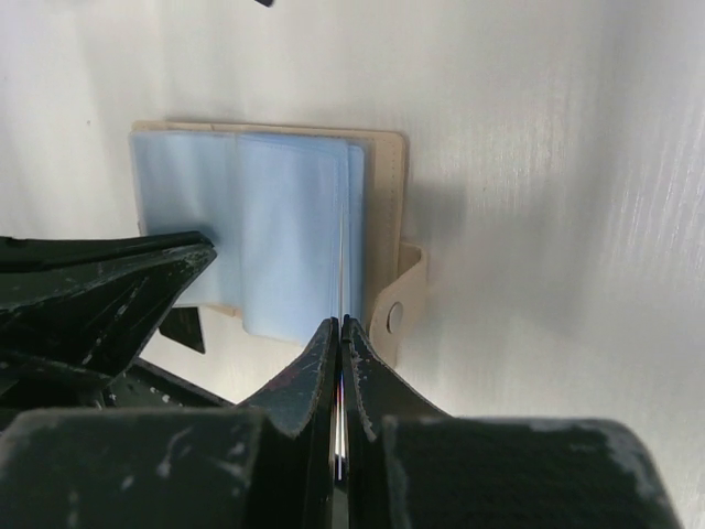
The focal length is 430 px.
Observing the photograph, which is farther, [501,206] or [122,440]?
[501,206]

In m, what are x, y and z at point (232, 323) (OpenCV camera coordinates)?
(-0.070, 0.033, 0.254)

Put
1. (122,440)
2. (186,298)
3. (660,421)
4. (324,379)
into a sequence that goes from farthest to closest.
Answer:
(186,298) > (660,421) > (324,379) > (122,440)

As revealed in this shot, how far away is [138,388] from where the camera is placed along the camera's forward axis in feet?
1.19

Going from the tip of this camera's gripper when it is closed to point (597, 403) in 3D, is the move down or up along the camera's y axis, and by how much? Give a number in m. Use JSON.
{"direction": "down", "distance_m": 0.025}

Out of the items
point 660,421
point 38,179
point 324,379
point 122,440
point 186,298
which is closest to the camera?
point 122,440

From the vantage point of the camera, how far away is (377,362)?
0.10 meters

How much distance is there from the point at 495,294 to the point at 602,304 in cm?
3.4

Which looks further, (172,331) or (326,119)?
(172,331)

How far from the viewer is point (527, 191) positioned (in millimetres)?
137

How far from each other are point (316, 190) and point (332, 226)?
0.052ft

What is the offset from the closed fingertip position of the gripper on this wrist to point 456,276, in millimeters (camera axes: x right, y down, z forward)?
(42, -17, 11)

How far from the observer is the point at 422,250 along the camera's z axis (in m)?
0.16

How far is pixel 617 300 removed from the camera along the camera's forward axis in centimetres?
13.1

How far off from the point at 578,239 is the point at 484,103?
52 millimetres

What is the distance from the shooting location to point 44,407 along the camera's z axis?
187 millimetres

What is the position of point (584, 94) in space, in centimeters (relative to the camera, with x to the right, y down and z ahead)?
(6.5, -4.9, 12.0)

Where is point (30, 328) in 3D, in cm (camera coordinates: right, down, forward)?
(-13.0, 2.5, 17.3)

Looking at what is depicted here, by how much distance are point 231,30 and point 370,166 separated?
0.09 metres

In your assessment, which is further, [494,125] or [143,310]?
[143,310]

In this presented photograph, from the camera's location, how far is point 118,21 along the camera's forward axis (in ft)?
0.77

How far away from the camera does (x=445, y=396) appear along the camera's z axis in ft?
0.59

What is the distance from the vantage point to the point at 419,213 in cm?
16.2

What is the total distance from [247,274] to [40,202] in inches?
11.05

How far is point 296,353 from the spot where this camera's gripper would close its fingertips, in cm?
8.7

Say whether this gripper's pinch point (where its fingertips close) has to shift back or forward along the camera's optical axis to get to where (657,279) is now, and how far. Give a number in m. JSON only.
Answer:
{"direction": "back", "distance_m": 0.026}

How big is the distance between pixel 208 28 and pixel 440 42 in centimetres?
11.7
